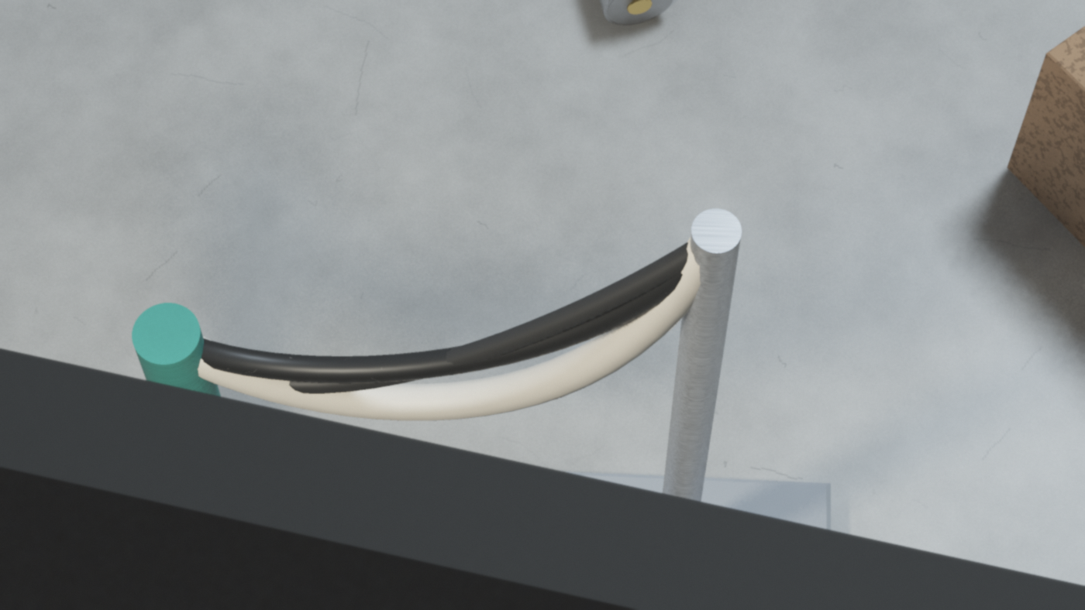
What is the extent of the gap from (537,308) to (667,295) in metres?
0.30

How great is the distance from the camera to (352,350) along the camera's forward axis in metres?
1.06

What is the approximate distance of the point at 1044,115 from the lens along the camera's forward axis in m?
1.04

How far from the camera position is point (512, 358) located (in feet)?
2.69

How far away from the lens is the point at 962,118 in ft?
3.62

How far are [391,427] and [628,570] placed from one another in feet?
2.15

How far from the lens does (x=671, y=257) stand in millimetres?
756

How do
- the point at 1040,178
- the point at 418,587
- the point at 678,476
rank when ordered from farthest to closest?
1. the point at 1040,178
2. the point at 678,476
3. the point at 418,587

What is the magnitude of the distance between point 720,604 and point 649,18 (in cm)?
75.9

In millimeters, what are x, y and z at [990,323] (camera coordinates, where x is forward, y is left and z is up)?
(1061, -192, -8)

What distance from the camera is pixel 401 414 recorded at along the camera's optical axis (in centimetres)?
86.3

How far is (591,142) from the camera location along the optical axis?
1100 millimetres

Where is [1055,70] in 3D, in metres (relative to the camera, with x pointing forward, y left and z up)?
(1.008, -0.209, 0.096)

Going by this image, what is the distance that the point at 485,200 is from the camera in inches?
42.81

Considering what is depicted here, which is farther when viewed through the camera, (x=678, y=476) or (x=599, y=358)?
(x=678, y=476)

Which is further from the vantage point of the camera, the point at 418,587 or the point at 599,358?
the point at 599,358

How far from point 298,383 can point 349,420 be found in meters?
0.19

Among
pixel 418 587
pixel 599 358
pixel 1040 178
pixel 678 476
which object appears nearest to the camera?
pixel 418 587

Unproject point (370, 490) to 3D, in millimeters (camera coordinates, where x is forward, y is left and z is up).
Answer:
(396, 28, -30)

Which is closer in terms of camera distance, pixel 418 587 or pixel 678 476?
pixel 418 587

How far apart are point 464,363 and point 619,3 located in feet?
1.07

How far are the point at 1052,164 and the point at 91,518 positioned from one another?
28.17 inches

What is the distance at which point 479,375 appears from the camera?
1051 mm
